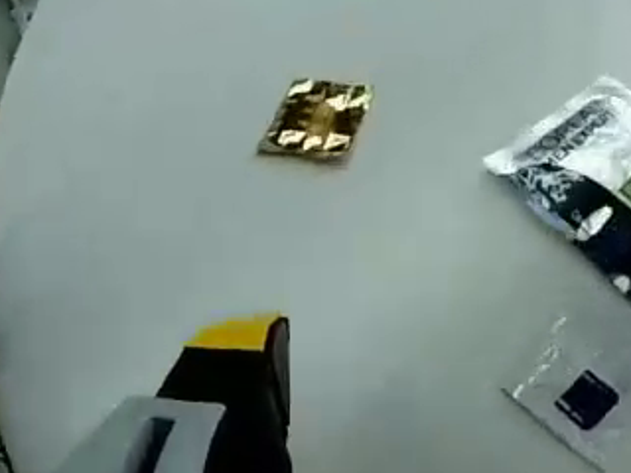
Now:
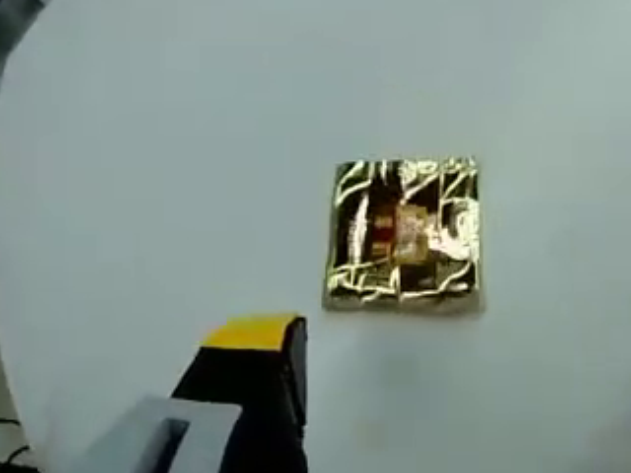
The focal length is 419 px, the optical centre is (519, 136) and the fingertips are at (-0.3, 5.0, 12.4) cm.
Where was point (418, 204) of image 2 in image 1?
[331, 106]
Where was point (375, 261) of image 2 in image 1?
[295, 130]
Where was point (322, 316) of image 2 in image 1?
[253, 156]
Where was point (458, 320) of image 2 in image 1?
[333, 167]
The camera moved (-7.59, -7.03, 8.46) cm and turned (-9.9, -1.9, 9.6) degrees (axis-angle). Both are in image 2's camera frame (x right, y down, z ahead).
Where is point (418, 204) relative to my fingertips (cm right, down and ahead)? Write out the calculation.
In image 1: (331, 106)
Lens distortion: significant, but it mostly cancels in the depth
With the camera's turn undone = (331, 106) rotated by (9.9, 1.9, -9.6) degrees = (335, 64)
Shift in y = 64 - 204 = -140 px
Pixels from centre = 64 - 136 = -72 px
Depth = (focal length * move down - pixels from centre * move ahead) / shift = (419 * (-7.03) - (-72) * 8.46) / (-140) = (-2945.57 - (-609.12)) / (-140) = -2336.45 / (-140) = 16.7 cm
Right of the camera: about -4.2 cm
Down from the camera: about 2.8 cm
Offset = (right, down, depth) - fingertips = (-4.2, 2.8, 16.7) - (-0.3, 5.0, 12.4) = (-3.9, -2.2, 4.3) cm
Would closing now pinch that exact spot? no
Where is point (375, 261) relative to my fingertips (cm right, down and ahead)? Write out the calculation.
In image 1: (295, 130)
Lens distortion: significant, but it mostly cancels in the depth
With the camera's turn undone = (295, 130) rotated by (9.9, 1.9, -9.6) degrees = (307, 94)
Shift in y = 94 - 261 = -167 px
Pixels from centre = 94 - 136 = -42 px
Depth = (focal length * move down - pixels from centre * move ahead) / shift = (419 * (-7.03) - (-42) * 8.46) / (-167) = (-2945.57 - (-355.32)) / (-167) = -2590.25 / (-167) = 15.5 cm
Right of the camera: about -5.8 cm
Down from the camera: about 5.0 cm
Offset = (right, down, depth) - fingertips = (-5.8, 5.0, 15.5) - (-0.3, 5.0, 12.4) = (-5.5, 0.0, 3.1) cm
Would closing now pinch that exact spot? no
